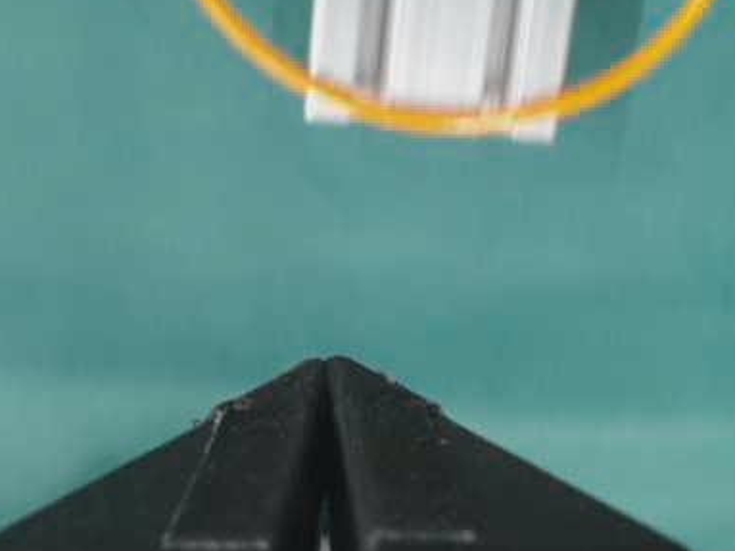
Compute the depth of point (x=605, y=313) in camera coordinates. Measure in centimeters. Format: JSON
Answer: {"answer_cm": 34.9}
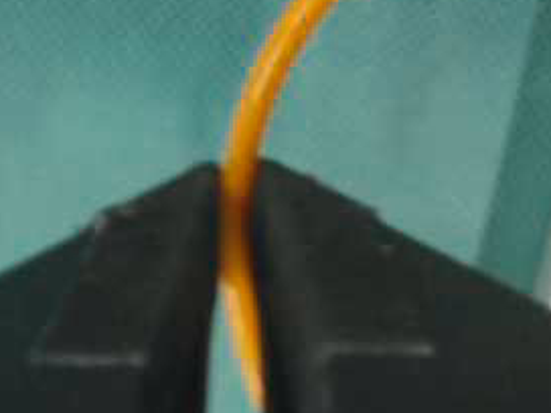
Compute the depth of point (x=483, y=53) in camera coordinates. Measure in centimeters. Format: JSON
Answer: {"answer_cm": 19.4}
